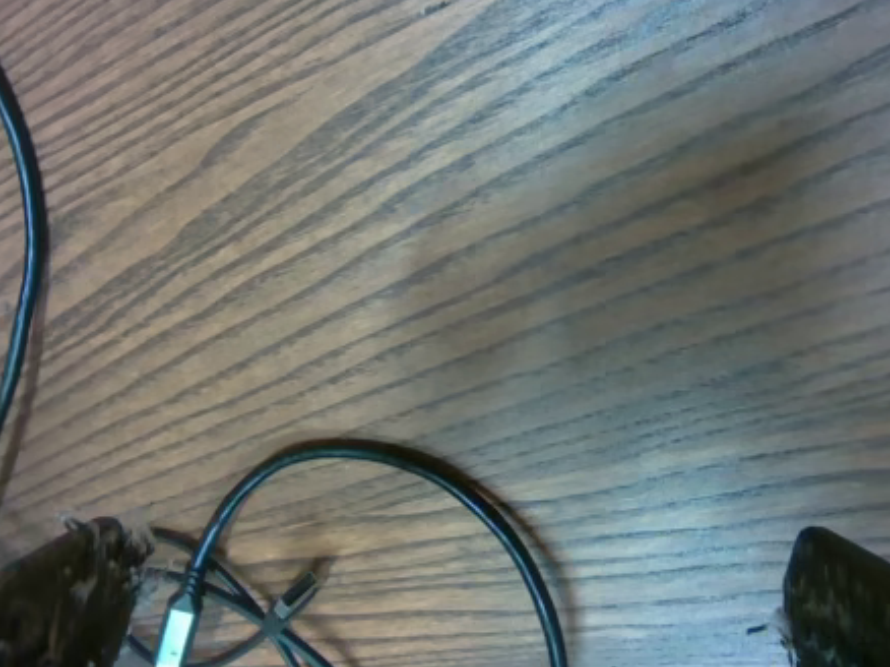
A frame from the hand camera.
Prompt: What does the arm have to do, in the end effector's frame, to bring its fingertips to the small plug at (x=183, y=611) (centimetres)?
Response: 9.4 centimetres left, 10.6 centimetres down, 8.3 centimetres forward

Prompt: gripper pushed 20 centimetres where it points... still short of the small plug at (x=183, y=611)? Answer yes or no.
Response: no

